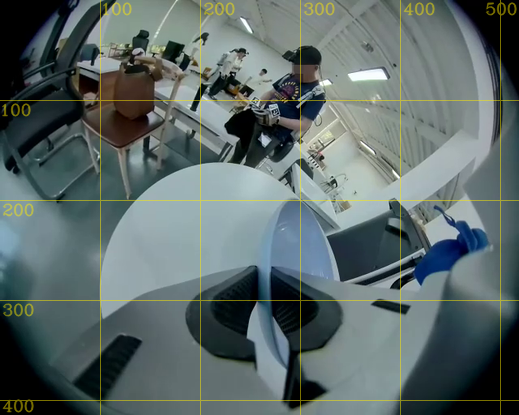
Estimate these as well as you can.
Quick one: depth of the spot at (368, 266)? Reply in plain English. It's roughly 18.8 inches from the lens.
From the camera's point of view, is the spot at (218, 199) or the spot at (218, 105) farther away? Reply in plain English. The spot at (218, 105) is farther.
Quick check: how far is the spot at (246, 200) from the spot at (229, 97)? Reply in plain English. Just about 207.6 inches.
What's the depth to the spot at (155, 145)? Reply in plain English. About 36.0 inches from the camera.
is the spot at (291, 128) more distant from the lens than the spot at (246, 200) yes
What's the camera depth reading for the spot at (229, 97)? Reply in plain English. It's roughly 138.6 inches from the lens.
